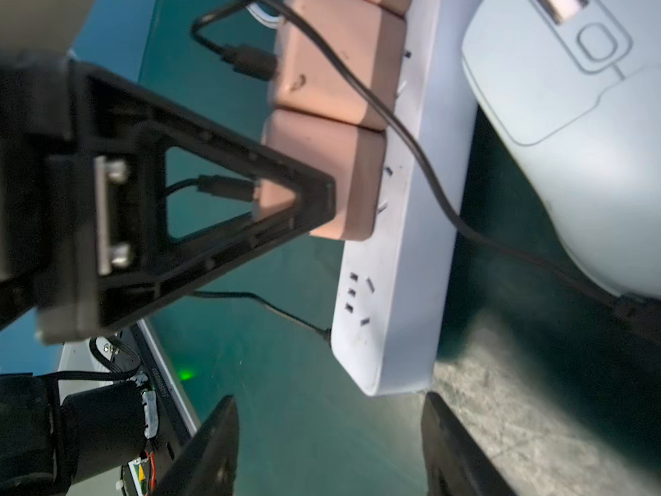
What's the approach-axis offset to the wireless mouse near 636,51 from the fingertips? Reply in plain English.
Roughly 27 millimetres ahead of the tips.
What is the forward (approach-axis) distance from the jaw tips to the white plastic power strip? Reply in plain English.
Close to 40 millimetres.
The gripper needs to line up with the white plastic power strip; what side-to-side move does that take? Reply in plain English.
For the white plastic power strip: 25 millimetres right.
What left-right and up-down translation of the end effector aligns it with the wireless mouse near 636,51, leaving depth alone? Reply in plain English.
About 74 millimetres right and 88 millimetres up.
